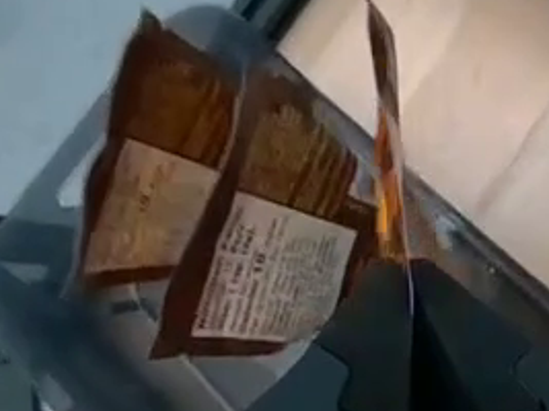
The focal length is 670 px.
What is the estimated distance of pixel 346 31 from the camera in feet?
0.94

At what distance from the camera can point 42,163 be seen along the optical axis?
1.40 metres

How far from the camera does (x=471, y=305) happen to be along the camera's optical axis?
0.275 feet

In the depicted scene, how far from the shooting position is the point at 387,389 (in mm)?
64

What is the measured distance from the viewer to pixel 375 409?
6.1 cm

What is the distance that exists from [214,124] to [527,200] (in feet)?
0.43

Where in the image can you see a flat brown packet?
(381, 132)

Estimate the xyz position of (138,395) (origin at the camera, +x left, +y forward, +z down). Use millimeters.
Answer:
(56, 290, 80)

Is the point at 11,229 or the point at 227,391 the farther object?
the point at 227,391

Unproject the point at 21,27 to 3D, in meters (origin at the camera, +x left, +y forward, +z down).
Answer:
(0.531, 1.456, -0.379)

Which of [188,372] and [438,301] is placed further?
[188,372]

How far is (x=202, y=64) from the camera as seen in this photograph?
0.633 feet

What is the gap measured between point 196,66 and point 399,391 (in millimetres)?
143

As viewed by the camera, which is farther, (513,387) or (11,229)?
(11,229)

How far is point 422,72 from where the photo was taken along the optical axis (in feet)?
0.90

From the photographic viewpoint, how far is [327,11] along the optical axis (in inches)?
11.49

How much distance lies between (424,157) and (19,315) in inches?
6.51
